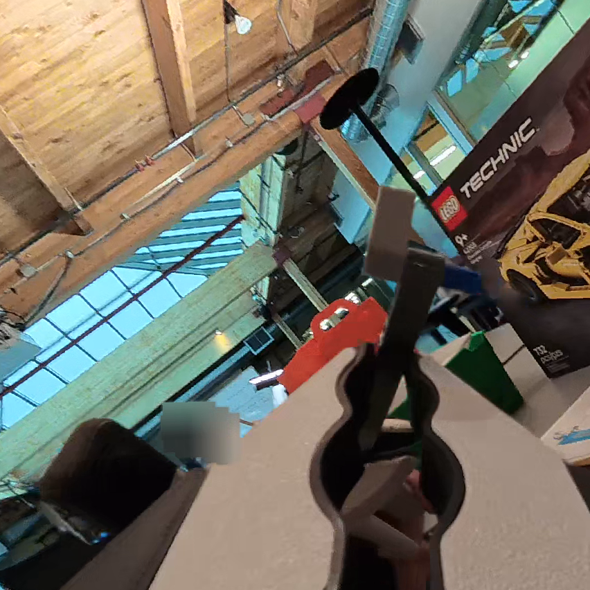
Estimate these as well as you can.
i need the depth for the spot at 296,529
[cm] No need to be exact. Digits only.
8
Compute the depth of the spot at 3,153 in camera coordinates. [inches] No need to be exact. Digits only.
183
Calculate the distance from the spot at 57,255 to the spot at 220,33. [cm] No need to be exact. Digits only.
231
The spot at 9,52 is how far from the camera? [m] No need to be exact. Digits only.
4.01
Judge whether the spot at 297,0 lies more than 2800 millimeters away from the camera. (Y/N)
Y
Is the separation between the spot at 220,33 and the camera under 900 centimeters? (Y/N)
Y
